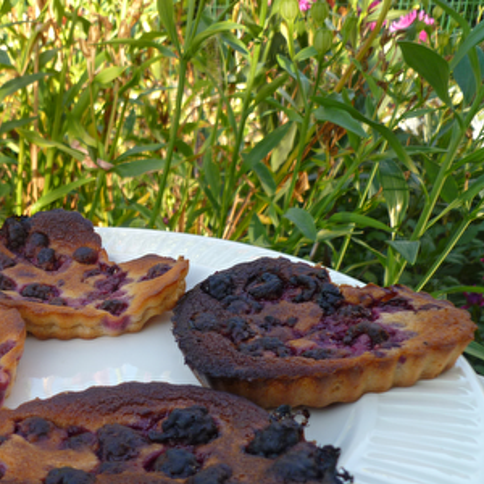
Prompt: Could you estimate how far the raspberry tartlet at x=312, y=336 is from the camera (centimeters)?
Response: 32.7 centimeters.

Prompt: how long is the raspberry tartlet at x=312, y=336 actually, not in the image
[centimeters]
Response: 9.7 centimeters.

